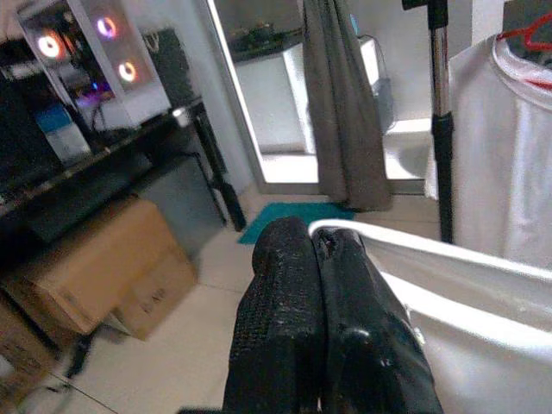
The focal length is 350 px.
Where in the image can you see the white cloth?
[414,258]

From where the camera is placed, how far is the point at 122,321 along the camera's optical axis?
1.233 m

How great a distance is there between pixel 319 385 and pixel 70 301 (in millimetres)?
1196

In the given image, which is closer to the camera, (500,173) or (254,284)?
(254,284)

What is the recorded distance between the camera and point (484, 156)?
56.0 cm

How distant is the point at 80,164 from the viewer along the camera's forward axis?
3.533 feet

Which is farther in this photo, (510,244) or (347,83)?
(347,83)

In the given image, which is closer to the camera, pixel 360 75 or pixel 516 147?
pixel 516 147

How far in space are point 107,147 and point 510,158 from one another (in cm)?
110.4

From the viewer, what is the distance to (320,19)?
1.139 metres

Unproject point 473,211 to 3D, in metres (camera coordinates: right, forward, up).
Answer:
(0.343, 0.621, -0.006)

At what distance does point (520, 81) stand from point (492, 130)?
0.083 meters

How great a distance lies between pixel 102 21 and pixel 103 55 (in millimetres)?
100

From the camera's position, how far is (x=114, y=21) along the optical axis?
110.7 cm

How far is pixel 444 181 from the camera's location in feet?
1.852

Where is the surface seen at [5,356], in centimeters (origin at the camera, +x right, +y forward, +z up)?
(-90.6, 115.6, -48.9)

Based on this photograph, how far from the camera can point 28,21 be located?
1197 mm

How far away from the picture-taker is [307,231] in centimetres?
8.8
